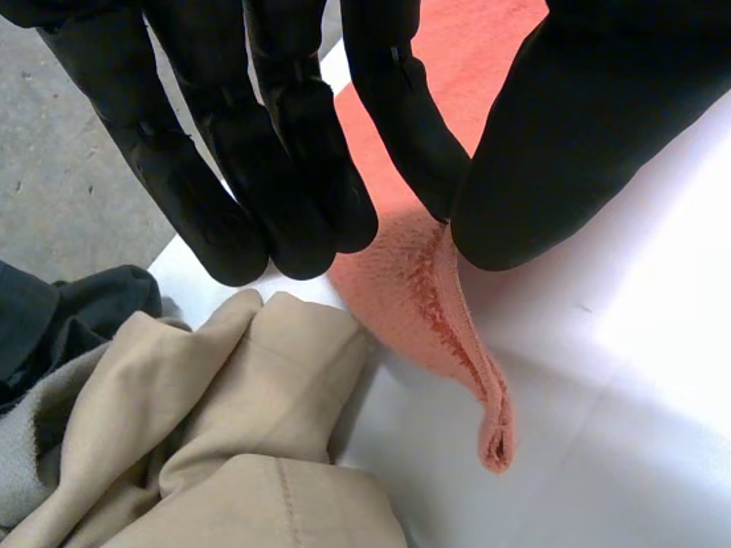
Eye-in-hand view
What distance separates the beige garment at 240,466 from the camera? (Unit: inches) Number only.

7.1

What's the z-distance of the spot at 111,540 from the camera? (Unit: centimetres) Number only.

16.7

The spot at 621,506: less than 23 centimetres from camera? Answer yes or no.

Yes.

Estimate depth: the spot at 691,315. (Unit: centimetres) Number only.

16.4

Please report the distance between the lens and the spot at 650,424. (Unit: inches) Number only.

6.0

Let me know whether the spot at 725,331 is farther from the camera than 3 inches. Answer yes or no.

Yes.

